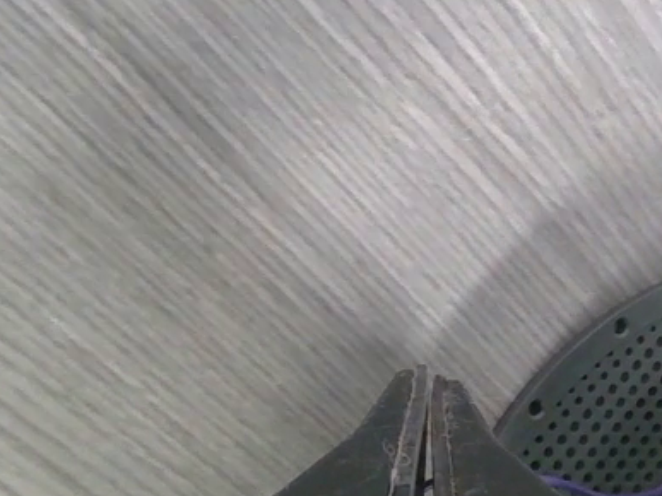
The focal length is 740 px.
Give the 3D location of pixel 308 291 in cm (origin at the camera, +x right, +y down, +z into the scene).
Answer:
(-0.4, 0.9, 15.5)

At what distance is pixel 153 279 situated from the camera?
147 mm

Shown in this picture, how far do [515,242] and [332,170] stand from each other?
4.6cm

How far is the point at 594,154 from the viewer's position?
17.3cm

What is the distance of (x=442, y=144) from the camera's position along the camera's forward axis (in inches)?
6.37

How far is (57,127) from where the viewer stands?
14.2 centimetres

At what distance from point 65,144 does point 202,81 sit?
27 mm

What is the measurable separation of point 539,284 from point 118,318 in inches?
3.62

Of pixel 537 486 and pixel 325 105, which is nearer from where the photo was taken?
pixel 537 486

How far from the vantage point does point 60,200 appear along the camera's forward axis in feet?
0.467

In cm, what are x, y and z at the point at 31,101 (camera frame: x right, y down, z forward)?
(-5.2, -2.5, 14.1)

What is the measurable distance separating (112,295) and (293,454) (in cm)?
4.8

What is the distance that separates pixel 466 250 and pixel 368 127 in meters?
0.035

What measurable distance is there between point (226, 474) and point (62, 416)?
0.108 ft

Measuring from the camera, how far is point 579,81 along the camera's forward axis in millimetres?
171

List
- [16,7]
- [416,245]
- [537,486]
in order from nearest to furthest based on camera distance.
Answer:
1. [537,486]
2. [16,7]
3. [416,245]

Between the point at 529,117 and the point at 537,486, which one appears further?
the point at 529,117

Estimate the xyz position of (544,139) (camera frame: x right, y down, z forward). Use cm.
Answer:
(5.0, -2.5, 16.9)

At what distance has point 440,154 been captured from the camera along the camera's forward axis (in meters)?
0.162

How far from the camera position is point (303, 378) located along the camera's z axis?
0.510ft

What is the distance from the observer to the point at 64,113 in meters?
0.142

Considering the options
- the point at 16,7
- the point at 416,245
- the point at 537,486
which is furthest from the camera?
the point at 416,245

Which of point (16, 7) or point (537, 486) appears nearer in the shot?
point (537, 486)
